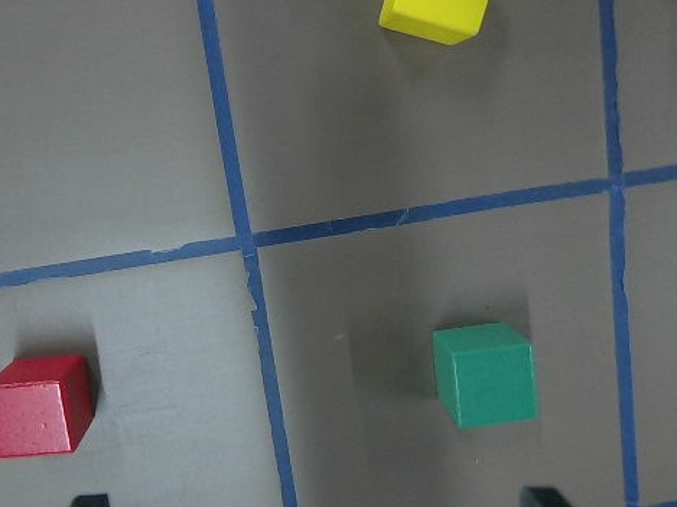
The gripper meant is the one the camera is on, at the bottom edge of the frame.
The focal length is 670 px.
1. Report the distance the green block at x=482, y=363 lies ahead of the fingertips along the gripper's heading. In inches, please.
9.5in.
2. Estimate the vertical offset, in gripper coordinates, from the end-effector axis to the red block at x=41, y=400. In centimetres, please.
Down 5.2cm.
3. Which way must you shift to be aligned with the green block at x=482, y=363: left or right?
Right.
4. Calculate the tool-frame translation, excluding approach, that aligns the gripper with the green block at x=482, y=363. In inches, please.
Right 4.7in and down 1.1in.
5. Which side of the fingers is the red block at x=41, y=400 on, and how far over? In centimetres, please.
Left 14.6cm.
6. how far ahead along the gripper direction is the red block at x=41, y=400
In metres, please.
0.241m.
